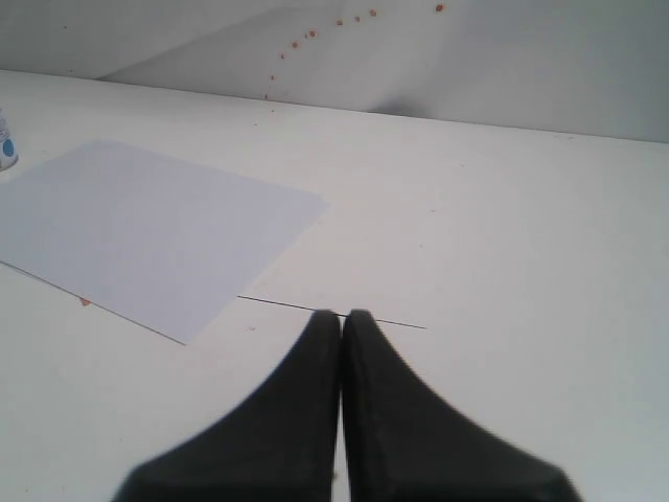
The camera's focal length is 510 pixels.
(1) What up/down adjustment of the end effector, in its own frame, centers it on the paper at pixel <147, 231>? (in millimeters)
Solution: down by 86 millimeters
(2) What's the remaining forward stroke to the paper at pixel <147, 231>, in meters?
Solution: around 0.324 meters
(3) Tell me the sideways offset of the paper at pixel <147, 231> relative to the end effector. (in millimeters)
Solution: left by 160 millimeters
